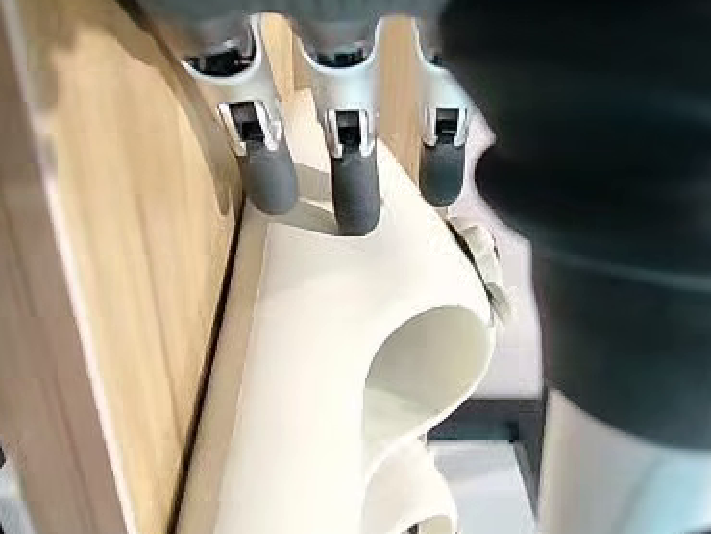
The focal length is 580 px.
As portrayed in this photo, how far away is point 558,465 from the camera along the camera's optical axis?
0.234 feet

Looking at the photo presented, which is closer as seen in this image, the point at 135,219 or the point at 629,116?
the point at 629,116

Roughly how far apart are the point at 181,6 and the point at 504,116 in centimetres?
4.1

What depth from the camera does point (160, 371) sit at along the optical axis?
8.1 cm

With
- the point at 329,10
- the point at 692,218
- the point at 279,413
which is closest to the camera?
the point at 692,218

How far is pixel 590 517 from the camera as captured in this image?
0.213 feet

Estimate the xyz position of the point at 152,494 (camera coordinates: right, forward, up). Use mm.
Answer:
(-27, 78, -31)

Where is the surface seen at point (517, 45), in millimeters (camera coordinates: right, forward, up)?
(15, 54, 21)

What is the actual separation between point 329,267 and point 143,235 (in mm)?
59

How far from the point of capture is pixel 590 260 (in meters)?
0.06

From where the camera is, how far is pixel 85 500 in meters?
0.07

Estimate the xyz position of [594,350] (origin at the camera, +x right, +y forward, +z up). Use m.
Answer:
(0.026, 0.060, -0.009)

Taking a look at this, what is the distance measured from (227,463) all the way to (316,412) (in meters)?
0.02

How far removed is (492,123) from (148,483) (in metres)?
0.06

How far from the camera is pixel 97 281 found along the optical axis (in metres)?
0.06

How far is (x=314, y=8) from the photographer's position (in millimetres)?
69

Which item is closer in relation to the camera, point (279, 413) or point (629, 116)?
point (629, 116)

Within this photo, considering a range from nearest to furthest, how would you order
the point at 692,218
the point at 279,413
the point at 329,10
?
the point at 692,218 → the point at 329,10 → the point at 279,413

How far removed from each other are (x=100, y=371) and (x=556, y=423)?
0.175 ft

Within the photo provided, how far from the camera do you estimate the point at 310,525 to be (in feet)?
0.28

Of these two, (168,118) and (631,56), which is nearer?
(631,56)

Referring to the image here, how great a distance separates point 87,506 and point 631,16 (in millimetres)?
76

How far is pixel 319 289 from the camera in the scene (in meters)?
0.12
